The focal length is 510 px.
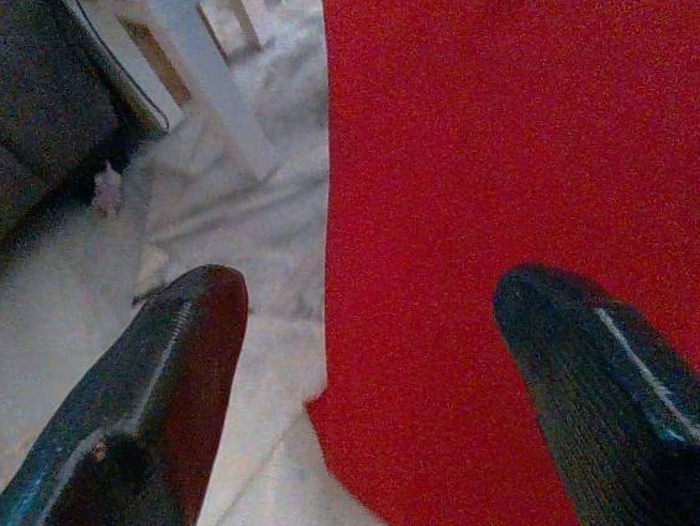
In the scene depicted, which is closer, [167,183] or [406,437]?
[406,437]

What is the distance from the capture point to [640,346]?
0.066m

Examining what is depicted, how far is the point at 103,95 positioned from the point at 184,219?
25.8cm

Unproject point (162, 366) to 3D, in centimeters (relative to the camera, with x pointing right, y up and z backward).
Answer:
(-2.4, -1.3, -6.4)

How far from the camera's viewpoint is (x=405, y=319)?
0.362 metres

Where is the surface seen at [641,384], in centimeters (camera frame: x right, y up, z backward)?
(3.6, -1.5, -6.1)

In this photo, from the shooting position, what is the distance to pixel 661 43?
207 millimetres

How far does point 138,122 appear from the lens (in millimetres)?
919

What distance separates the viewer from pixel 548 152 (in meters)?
0.250

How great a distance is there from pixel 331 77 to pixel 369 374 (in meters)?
0.237

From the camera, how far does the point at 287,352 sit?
65.6cm

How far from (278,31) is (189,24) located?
45.9 cm

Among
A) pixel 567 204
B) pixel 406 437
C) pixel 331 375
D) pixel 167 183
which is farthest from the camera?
pixel 167 183

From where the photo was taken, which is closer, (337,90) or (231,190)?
(337,90)

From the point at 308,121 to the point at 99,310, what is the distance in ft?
1.519

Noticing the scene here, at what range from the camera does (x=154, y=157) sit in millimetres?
920

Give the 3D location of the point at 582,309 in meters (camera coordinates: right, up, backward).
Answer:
(0.034, -0.007, -0.074)

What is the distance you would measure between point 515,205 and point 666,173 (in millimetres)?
72

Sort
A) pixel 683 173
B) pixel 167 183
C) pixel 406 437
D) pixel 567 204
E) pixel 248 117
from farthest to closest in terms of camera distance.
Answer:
pixel 167 183 > pixel 248 117 > pixel 406 437 > pixel 567 204 > pixel 683 173

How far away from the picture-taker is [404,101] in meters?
0.300

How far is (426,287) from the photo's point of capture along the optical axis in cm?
33.6

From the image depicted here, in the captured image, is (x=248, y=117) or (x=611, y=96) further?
(x=248, y=117)

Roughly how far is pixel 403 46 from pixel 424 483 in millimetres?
337
